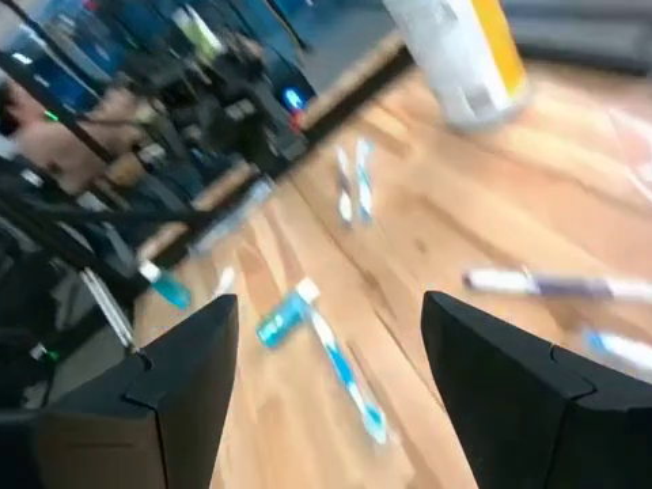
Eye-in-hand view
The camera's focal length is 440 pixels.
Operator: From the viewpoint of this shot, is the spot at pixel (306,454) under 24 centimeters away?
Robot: no
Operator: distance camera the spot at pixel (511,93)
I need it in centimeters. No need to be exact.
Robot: 53 centimeters
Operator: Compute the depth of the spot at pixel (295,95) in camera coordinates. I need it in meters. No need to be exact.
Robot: 2.43 meters
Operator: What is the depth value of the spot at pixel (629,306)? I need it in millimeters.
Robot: 336 millimeters
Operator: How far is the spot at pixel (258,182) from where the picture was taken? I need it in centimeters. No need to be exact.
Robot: 80 centimeters
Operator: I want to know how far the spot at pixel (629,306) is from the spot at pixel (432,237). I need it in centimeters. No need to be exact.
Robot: 20 centimeters
